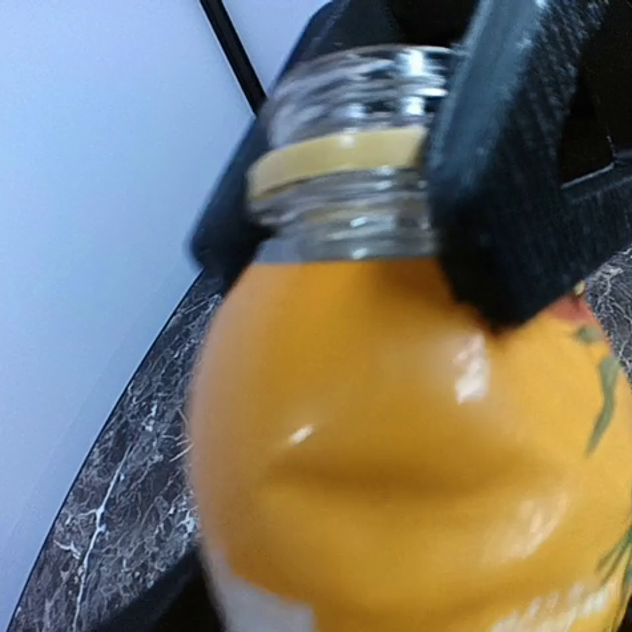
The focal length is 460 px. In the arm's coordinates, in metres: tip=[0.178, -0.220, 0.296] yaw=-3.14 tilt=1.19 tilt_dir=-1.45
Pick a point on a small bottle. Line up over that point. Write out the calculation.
Small bottle: pixel (410, 471)
Going straight down, the gripper lands at: (391, 562)
Error right in the image ≈ 0.020 m
Error up in the image ≈ -0.008 m (measured parallel to the ground, though from here the point appears above the landing spot)
Image right, in the arm's axes = (cos(yaw), sin(yaw)) = (cos(-3.14), sin(-3.14)) = (-1.000, -0.002)
Image up, in the arm's axes = (-sin(yaw), cos(yaw)) = (0.002, -1.000)
Move = error right × image right + error up × image up = 0.020 × (-1.000, -0.002) + (-0.008) × (0.002, -1.000) = (-0.020, 0.008) m
New position = tip + move = (0.178, -0.220) + (-0.020, 0.008) = (0.158, -0.212) m
Distance to move = √((-0.020)² + 0.008²) = 0.022 m
Already lined up (within 0.02 m)? 0.022 ≥ 0.02, so no
